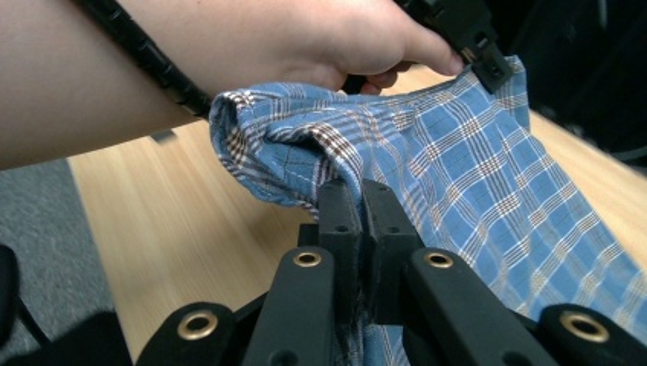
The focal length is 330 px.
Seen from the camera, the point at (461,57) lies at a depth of 211mm.
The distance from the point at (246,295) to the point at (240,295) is 4mm.
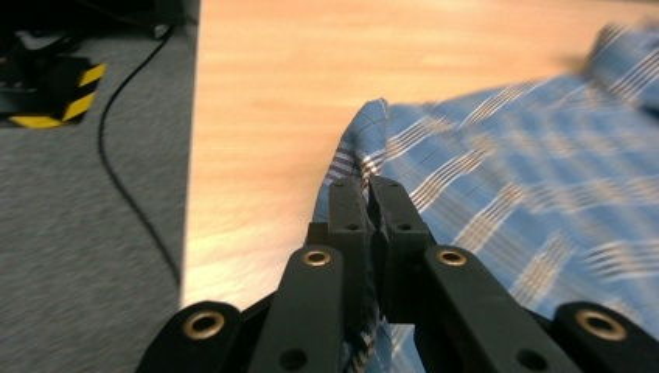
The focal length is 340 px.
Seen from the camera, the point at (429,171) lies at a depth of 193mm.
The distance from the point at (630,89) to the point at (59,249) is 991mm.
